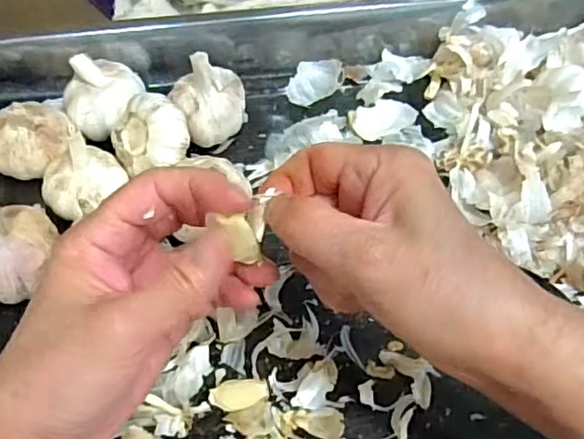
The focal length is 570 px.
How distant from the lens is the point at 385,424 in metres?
0.31

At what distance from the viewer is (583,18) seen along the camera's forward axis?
47.3cm

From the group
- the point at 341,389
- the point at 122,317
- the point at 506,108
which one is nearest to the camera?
the point at 122,317

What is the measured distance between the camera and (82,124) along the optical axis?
397 millimetres

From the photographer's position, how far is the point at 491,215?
1.231 ft

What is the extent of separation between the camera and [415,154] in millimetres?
229

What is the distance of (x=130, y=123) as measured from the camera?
379 millimetres

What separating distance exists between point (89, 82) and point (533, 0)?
0.38 metres

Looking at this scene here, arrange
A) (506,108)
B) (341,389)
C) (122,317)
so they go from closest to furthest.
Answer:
(122,317), (341,389), (506,108)

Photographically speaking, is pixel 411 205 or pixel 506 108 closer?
pixel 411 205

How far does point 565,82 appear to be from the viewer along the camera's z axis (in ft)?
1.35

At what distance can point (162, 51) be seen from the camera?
476 millimetres

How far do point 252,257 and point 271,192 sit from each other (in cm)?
2.9

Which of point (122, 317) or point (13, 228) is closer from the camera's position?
point (122, 317)

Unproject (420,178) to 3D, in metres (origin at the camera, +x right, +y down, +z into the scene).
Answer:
(0.048, -0.015, 0.219)

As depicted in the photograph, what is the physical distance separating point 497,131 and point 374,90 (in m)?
0.10

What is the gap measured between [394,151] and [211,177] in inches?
2.86

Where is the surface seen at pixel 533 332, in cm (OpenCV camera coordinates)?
(8.4, 4.0, 20.3)

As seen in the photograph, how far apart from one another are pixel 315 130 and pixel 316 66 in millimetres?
68

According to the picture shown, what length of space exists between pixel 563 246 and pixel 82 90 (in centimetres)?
33.5

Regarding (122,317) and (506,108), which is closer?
(122,317)

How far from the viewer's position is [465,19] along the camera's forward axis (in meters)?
0.45

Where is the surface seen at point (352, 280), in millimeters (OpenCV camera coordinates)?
(21, 22, 204)
